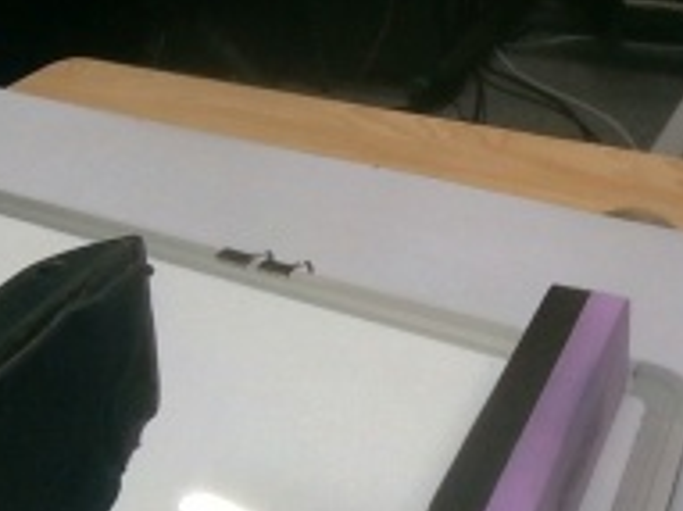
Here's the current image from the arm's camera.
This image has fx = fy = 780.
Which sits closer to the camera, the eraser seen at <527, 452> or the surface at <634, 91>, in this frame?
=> the eraser seen at <527, 452>
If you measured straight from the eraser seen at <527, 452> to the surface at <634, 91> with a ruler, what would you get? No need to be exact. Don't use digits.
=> one hundred seventy-nine centimetres
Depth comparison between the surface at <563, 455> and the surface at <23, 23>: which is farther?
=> the surface at <23, 23>
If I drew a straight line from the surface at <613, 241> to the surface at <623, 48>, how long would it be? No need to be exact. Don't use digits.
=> one hundred eighty-one centimetres
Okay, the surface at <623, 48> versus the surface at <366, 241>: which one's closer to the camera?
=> the surface at <366, 241>
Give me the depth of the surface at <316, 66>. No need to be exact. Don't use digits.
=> one hundred eighty-two centimetres
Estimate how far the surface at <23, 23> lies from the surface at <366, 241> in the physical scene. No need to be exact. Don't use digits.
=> one hundred one centimetres
